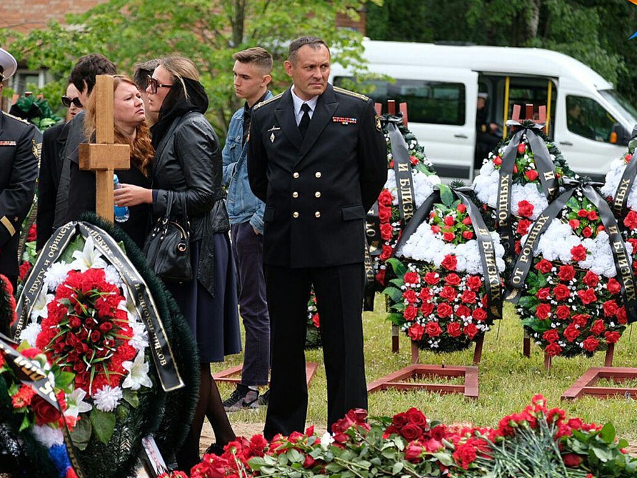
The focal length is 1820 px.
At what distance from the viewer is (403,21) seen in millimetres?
39894

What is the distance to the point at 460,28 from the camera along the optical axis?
38655 mm

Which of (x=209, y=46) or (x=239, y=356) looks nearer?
(x=239, y=356)

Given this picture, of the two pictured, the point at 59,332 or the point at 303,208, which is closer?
the point at 59,332

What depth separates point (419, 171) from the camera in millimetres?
12825

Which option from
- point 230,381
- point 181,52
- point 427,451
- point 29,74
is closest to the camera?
point 427,451

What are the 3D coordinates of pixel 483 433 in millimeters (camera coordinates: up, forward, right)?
(-639, 5989, 542)

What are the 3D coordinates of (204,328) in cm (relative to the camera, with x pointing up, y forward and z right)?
(-41, 828, -52)

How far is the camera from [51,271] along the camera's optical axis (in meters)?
7.00

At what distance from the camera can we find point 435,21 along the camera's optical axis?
129 feet

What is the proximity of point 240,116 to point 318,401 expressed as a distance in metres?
1.78

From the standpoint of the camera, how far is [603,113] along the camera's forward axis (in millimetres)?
27442

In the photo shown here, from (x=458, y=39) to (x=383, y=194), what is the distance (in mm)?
26407

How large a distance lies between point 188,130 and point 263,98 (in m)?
2.67

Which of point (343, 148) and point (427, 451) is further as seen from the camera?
point (343, 148)

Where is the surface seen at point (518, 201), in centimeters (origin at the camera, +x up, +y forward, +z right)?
(25, 1232, 136)

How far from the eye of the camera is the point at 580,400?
1105 cm

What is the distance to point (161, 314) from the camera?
279 inches

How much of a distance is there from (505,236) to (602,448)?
22.3 feet

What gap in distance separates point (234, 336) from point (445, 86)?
2044 cm

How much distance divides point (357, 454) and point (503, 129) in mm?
23763

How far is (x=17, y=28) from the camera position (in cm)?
3240

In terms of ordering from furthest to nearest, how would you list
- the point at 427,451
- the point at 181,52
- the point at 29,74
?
the point at 29,74 → the point at 181,52 → the point at 427,451
